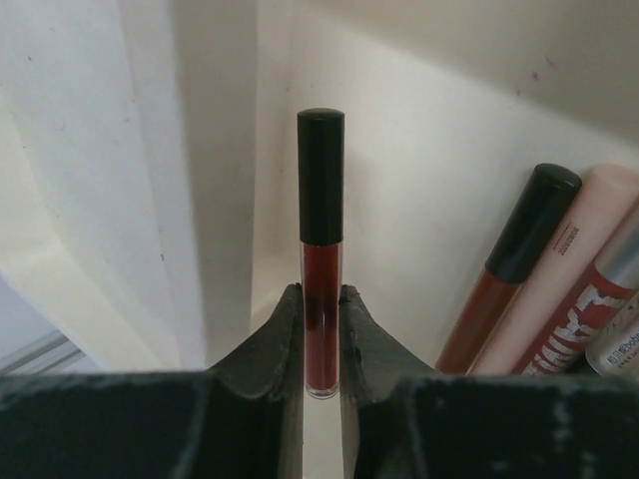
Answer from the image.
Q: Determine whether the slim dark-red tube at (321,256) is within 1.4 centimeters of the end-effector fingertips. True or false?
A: false
